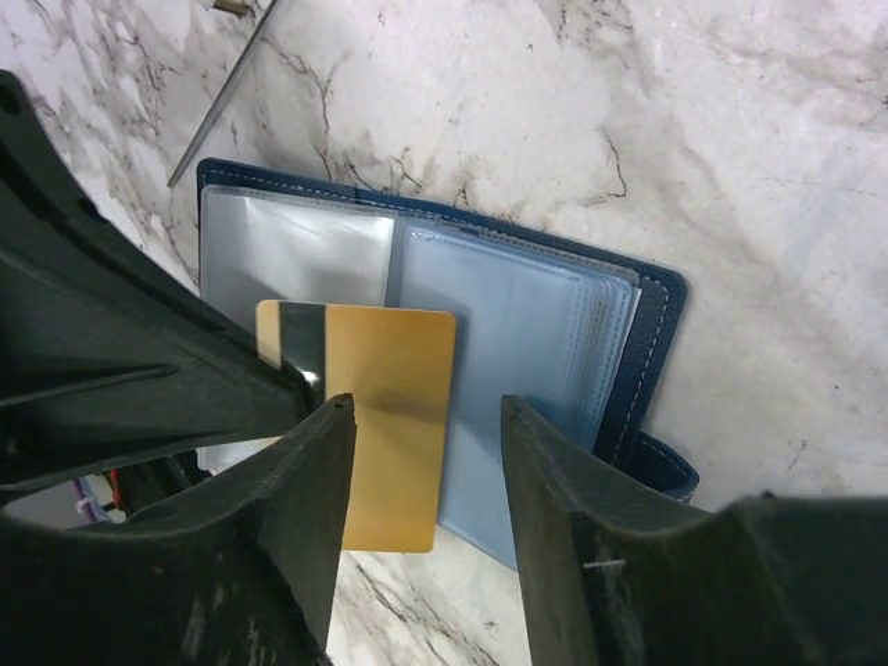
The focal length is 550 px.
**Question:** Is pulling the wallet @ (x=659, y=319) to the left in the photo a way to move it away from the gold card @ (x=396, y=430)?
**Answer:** no

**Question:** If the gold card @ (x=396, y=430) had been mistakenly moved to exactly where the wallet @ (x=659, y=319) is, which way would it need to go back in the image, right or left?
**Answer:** left

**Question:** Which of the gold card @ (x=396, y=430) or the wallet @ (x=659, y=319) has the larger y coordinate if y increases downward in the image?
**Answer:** the gold card

